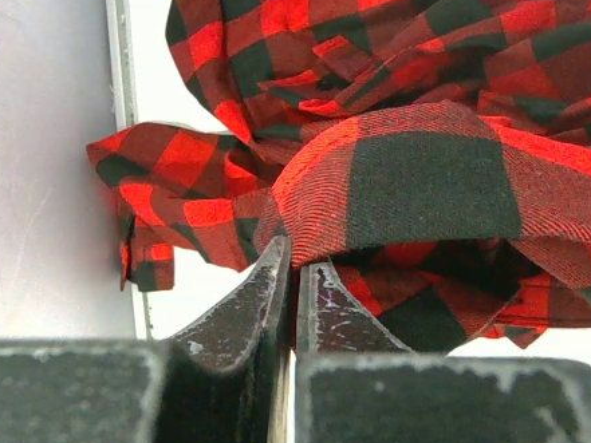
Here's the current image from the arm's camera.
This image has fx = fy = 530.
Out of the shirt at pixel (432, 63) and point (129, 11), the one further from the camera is point (129, 11).
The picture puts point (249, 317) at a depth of 8.5 centimetres.
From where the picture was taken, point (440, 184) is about 12.8 centimetres away.
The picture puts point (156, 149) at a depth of 43.7 centimetres.
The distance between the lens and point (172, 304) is 45.7 centimetres.
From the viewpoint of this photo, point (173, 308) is 45.7 centimetres away.
